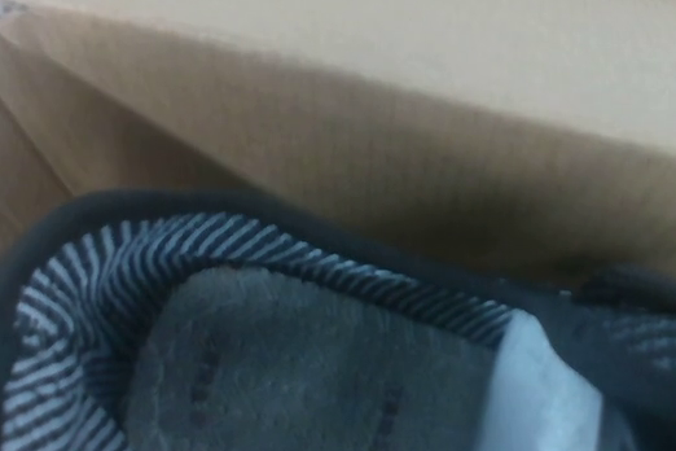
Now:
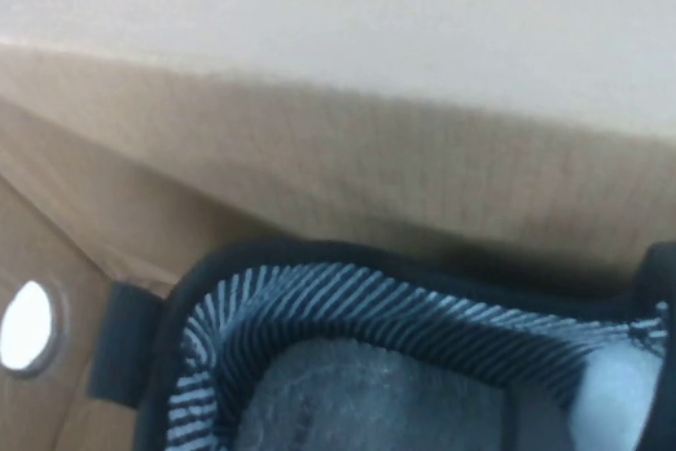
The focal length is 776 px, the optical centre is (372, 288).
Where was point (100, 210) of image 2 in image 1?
[110, 169]
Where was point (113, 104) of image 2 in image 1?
[153, 72]
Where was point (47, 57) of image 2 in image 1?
[101, 24]
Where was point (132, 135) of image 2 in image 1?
[164, 101]
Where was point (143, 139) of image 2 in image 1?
[173, 106]
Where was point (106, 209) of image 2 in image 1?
[117, 168]
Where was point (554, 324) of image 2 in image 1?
moved
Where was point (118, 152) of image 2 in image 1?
[145, 115]
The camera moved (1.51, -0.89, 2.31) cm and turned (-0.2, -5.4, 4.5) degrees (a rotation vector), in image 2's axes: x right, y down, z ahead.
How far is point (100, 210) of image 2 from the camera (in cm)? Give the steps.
Same point in image 1: (110, 169)
Lens distortion: small
Without the rotation = (110, 169) rotated by (0.2, 5.4, -4.5) degrees = (181, 187)
Parallax in x = 181 - 100 = 81 px
Pixels from centre = 181 - 372 = -191 px
Depth = (focal length × move right - pixels from centre × move ahead) / parallax = (776 × 1.51 - (-191) × 2.31) / 81 = (1171.76 - (-441.21)) / 81 = 1612.97 / 81 = 19.9 cm
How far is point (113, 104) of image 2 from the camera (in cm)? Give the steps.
Same point in image 1: (153, 72)
Lens distortion: small
Without the rotation = (153, 72) rotated by (0.2, 5.4, -4.5) degrees = (214, 89)
Parallax in x = 214 - 113 = 101 px
Pixels from centre = 214 - 372 = -158 px
Depth = (focal length × move right - pixels from centre × move ahead) / parallax = (776 × 1.51 - (-158) × 2.31) / 101 = (1171.76 - (-364.98)) / 101 = 1536.74 / 101 = 15.2 cm
